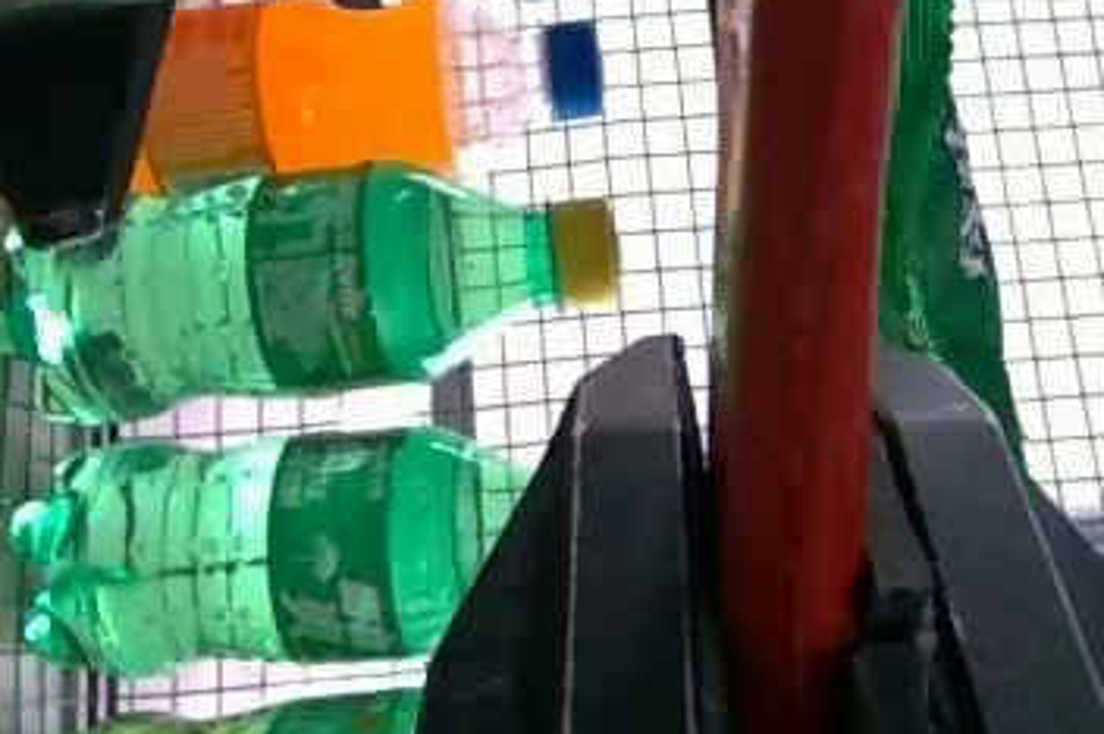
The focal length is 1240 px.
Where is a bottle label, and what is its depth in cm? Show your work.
Location: (308, 277)
Edges: (298, 181), (327, 383)
Size in the image = sqrt((327 - 298)**2 + (383 - 181)**2) = 204 px
True size ~ 5.3 cm
Depth = focal length * true size / size in the image = 1240 * 5.3 / 204 = 32.2 cm
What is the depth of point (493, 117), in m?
0.356
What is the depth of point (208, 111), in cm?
34.1
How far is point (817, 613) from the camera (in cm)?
6.3
